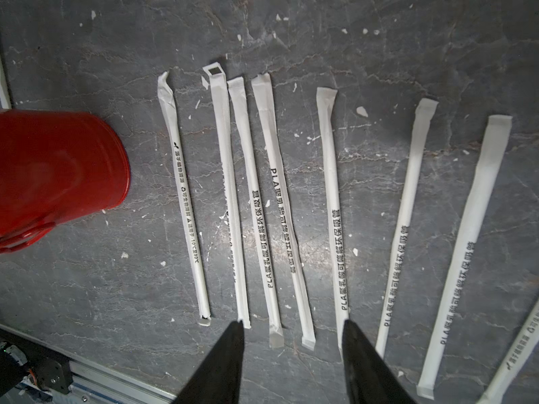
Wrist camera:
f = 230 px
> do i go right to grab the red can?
No.
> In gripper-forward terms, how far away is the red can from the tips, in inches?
About 3.9 in.
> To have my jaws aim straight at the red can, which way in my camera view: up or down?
Up.
